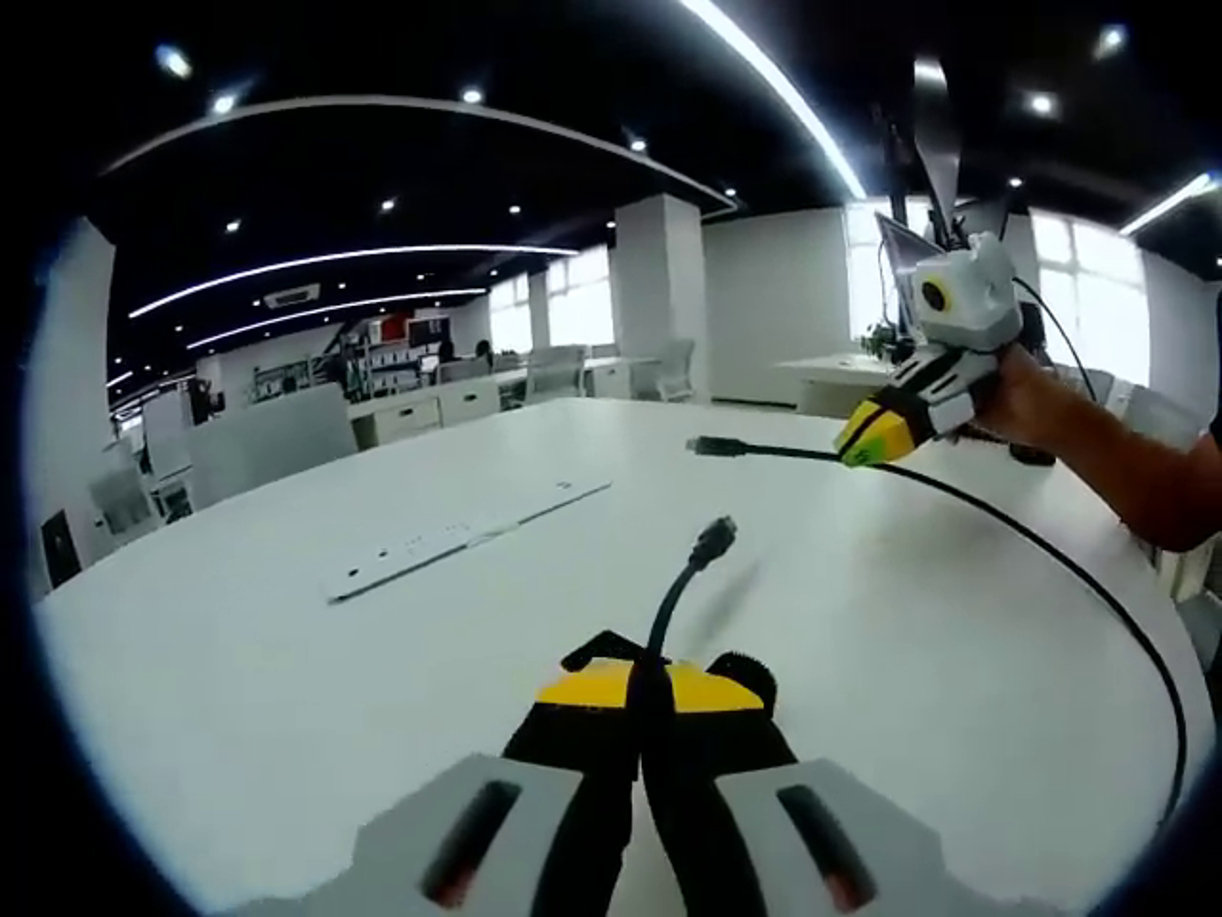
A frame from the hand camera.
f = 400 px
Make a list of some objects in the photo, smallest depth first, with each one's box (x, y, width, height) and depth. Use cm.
1. white power strip: [325, 480, 286, 122], 27.3 cm
2. computer monitor: [876, 214, 67, 120], 54.8 cm
3. white cabinet: [372, 397, 69, 48], 201.0 cm
4. white desk: [775, 353, 119, 65], 218.5 cm
5. white cabinet: [437, 378, 63, 48], 225.1 cm
6. office chair: [510, 346, 74, 61], 253.7 cm
7. white cabinet: [588, 363, 44, 36], 308.1 cm
8. office chair: [437, 357, 54, 27], 365.6 cm
9. office chair: [657, 338, 38, 63], 367.2 cm

